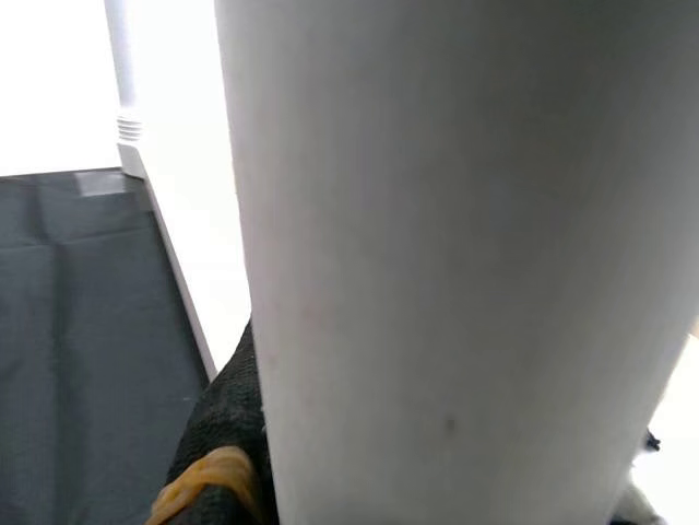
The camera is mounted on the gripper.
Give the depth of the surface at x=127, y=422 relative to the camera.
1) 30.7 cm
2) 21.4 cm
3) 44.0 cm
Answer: 2
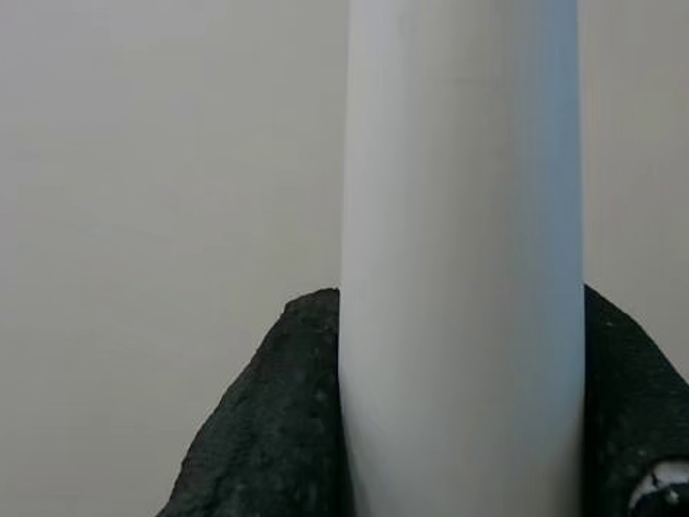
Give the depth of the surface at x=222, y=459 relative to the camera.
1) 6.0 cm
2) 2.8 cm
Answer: 1
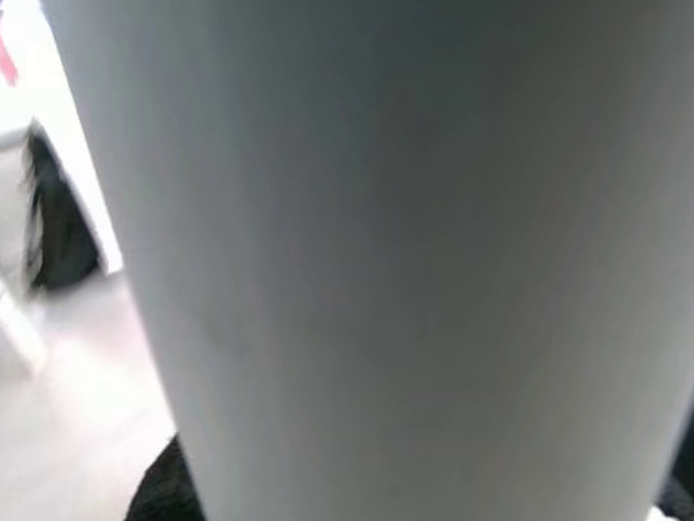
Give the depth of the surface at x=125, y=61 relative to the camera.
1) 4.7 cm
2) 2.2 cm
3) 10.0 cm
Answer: 1
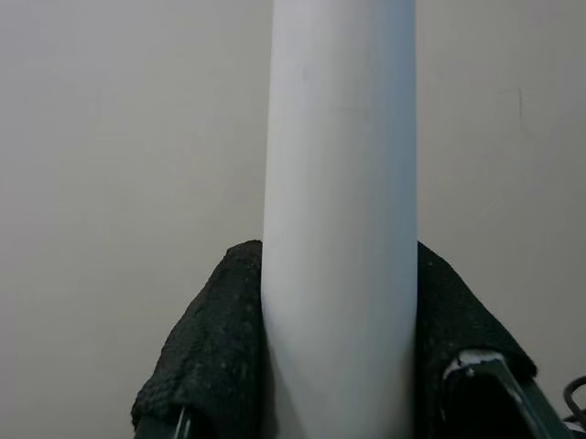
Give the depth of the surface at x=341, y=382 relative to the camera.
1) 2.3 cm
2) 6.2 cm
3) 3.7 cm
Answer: 2
